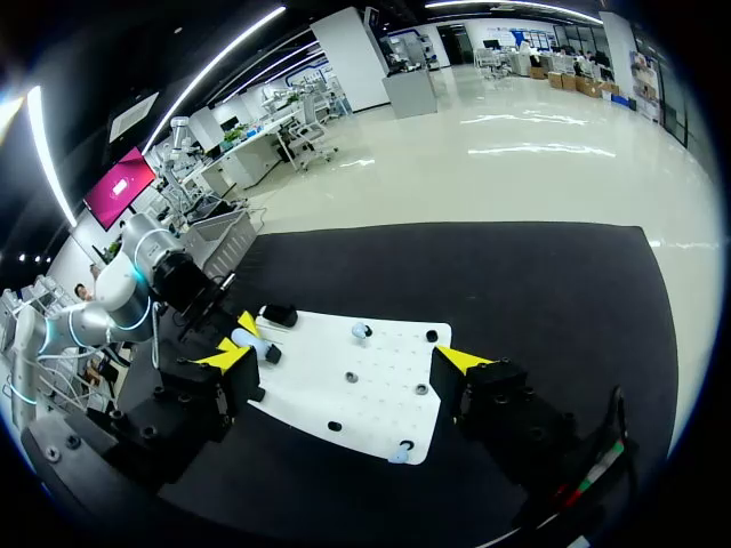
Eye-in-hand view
what is distance of the board at 355,394 to the camera Its depth is about 24.0cm.
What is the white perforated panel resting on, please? It is resting on a black surface.
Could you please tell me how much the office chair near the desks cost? The photo can't show that.
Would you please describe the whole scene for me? This is a wide, fisheye view of a bright open office or lab with a glossy pale floor, desks, chairs and cardboard boxes in the background. In the foreground, black gripper parts with yellow tips are over a white perforated panel that holds a few small dark and pale blue pieces. A white and grey robot arm reaches in from the left, with a screen lit in pink behind it.
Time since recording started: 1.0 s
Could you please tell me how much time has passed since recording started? 1.0 s have passed since recording started.
